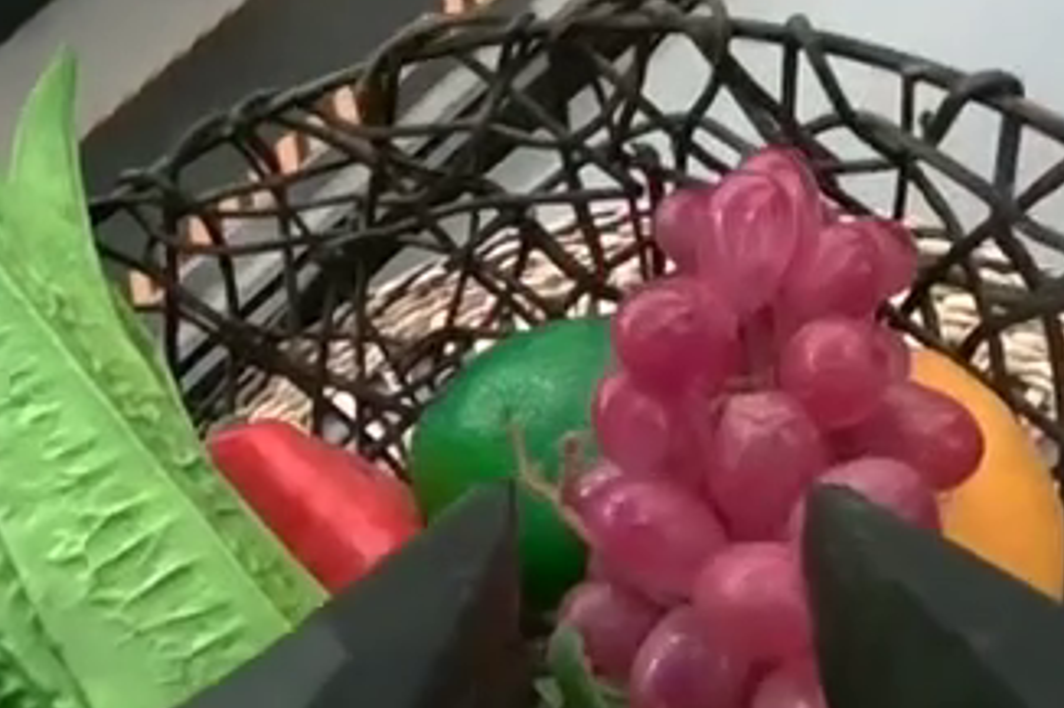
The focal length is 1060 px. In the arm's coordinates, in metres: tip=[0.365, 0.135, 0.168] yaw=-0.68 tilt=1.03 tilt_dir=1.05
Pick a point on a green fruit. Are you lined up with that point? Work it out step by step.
Green fruit: pixel (517, 393)
Going straight down, the gripper lands at: (724, 661)
Offset right in the picture ≈ -0.042 m
Offset up in the picture ≈ 0.076 m
Picture right, in the arm's axes = (cos(yaw), sin(yaw)) = (cos(-0.68), sin(-0.68)) = (0.778, -0.629)
Picture up, in the arm's axes = (-sin(yaw), cos(yaw)) = (0.629, 0.778)
Move = offset right × picture right + offset up × picture up = -0.042 × (0.778, -0.629) + 0.076 × (0.629, 0.778) = (0.015, 0.086) m
Goal = tip + move = (0.365, 0.135) + (0.015, 0.086) = (0.380, 0.221) m
Distance to move = √(0.015² + 0.086²) = 0.087 m
Lined up (within 0.02 m)? 0.087 ≥ 0.02, so no
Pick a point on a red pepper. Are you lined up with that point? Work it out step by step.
Red pepper: pixel (331, 500)
Going straight down, the gripper lands at: (724, 661)
Offset right in the picture ≈ -0.084 m
Offset up in the picture ≈ 0.058 m
Picture right, in the arm's axes = (cos(yaw), sin(yaw)) = (cos(-0.68), sin(-0.68)) = (0.778, -0.629)
Picture up, in the arm's axes = (-sin(yaw), cos(yaw)) = (0.629, 0.778)
Move = offset right × picture right + offset up × picture up = -0.084 × (0.778, -0.629) + 0.058 × (0.629, 0.778) = (-0.029, 0.098) m
Goal = tip + move = (0.365, 0.135) + (-0.029, 0.098) = (0.336, 0.233) m
Distance to move = √((-0.029)² + 0.098²) = 0.102 m
Lined up (within 0.02 m)? 0.102 ≥ 0.02, so no
